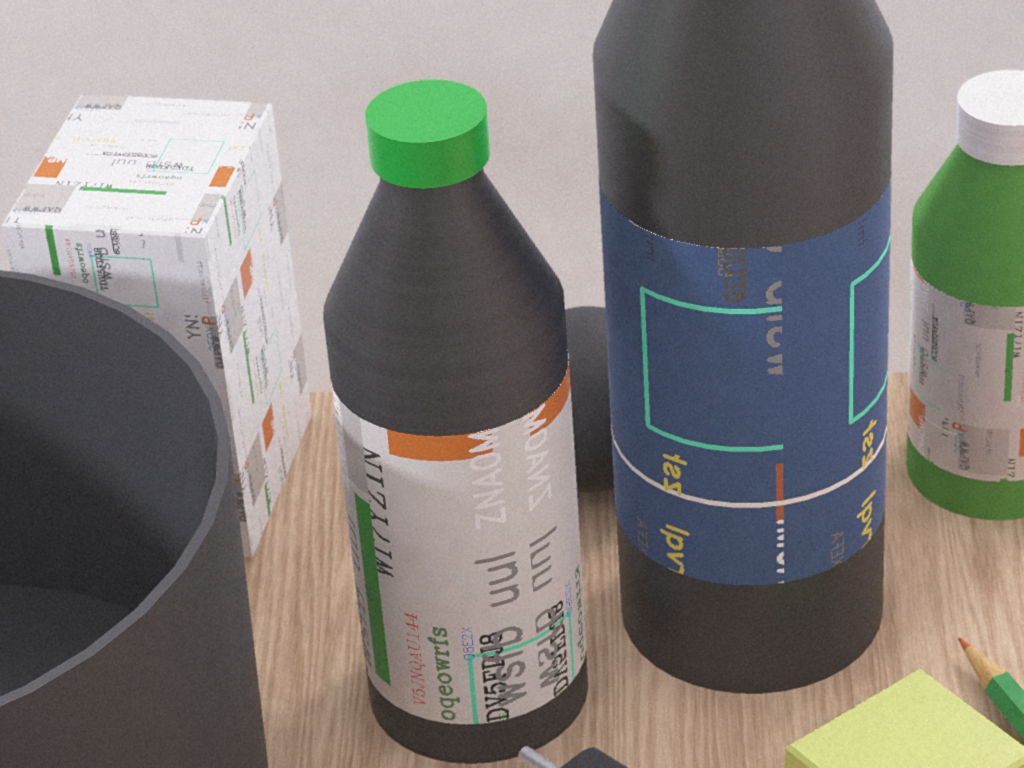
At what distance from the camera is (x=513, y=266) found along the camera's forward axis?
71.9 cm

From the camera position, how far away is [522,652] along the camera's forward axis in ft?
2.54

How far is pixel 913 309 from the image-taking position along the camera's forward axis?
0.85m

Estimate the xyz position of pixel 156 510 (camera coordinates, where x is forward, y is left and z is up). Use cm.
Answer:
(81.3, 10.0, -3.6)

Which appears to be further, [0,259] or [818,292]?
[0,259]

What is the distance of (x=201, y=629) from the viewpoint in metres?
0.70

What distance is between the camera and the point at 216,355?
2.710 ft

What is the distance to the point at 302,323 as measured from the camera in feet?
3.87

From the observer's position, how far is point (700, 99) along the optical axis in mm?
700

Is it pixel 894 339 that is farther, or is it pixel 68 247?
pixel 894 339

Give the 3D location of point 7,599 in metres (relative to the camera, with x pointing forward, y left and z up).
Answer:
(0.856, 0.150, -0.064)

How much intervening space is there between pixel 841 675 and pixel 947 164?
5.84 inches

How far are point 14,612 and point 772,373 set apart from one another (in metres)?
0.25

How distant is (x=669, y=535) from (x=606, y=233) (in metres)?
0.09

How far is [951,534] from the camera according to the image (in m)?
0.86

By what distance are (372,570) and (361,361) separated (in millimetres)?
71
